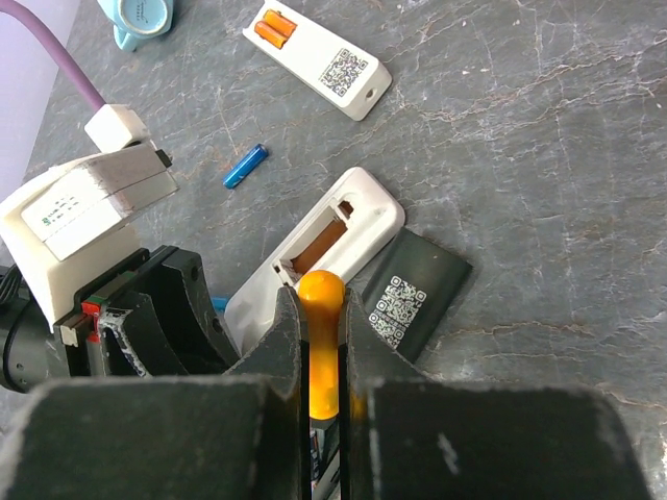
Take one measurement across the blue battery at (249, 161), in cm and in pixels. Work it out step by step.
Physical size ≈ 4.4 cm
Endpoints: (224, 186), (265, 147)
Apparent size = √((265 − 224)² + (186 − 147)²) = 57 px
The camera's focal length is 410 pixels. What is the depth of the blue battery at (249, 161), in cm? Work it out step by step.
Distance from the camera = focal length × physical size / apparent size = 410 × 4.4 / 57 = 31.6 cm
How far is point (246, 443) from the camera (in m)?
0.05
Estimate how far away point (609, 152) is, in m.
0.18
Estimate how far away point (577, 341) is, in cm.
16.7
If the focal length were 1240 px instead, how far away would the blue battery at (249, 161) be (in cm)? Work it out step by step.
Distance from the camera = focal length × physical size / apparent size = 1240 × 4.4 / 57 = 95.7 cm
